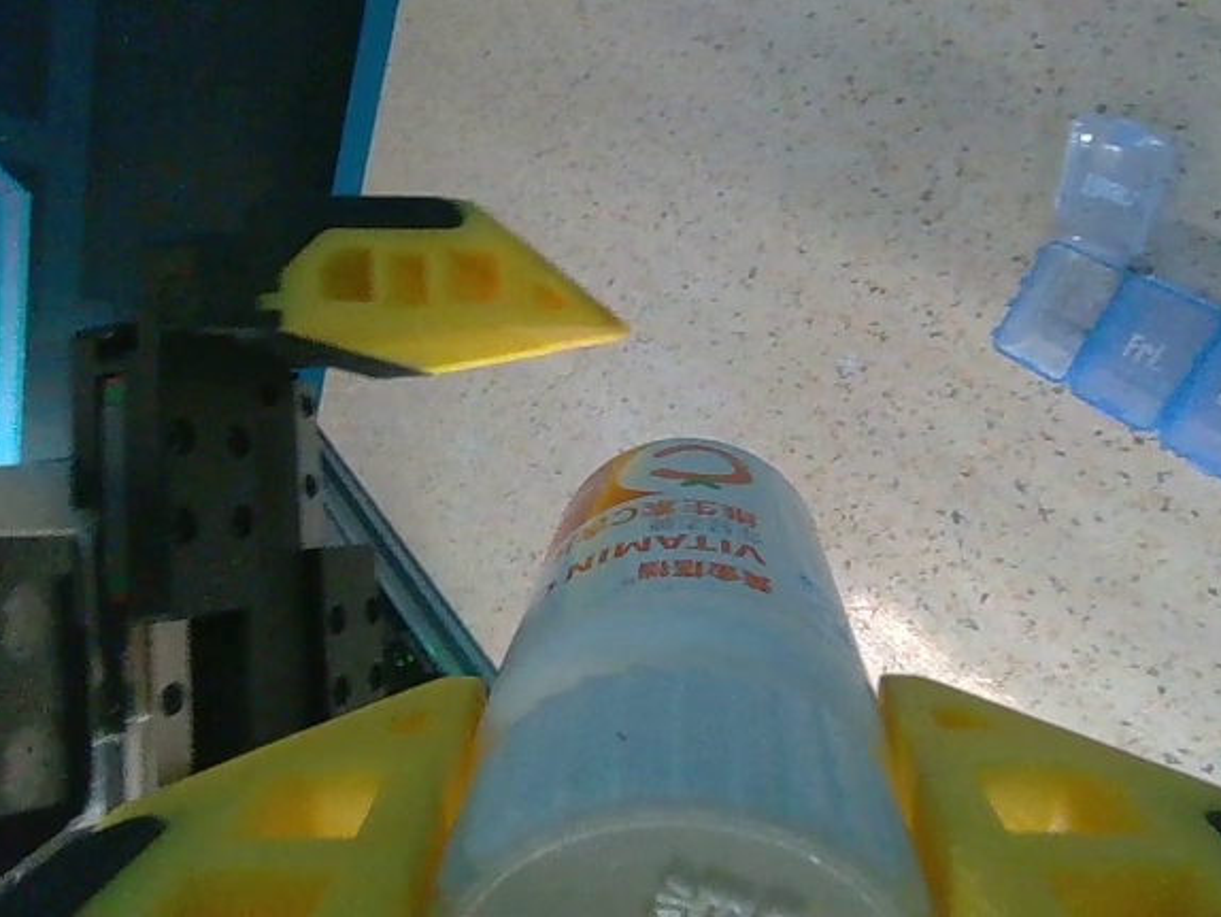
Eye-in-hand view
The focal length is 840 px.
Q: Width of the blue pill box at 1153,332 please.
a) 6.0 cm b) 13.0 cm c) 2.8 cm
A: c
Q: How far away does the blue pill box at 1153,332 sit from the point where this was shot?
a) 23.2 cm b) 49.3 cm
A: a
